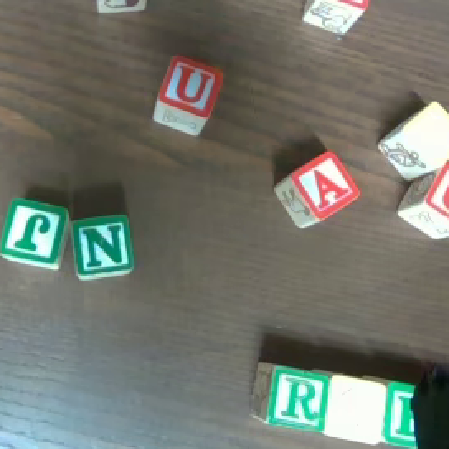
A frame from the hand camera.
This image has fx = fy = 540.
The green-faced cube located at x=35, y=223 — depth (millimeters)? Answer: About 273 mm.
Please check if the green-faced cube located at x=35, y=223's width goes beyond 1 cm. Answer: Yes.
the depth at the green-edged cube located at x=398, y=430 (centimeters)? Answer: About 26.8 cm.
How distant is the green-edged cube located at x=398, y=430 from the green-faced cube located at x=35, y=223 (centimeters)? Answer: About 21.1 cm.
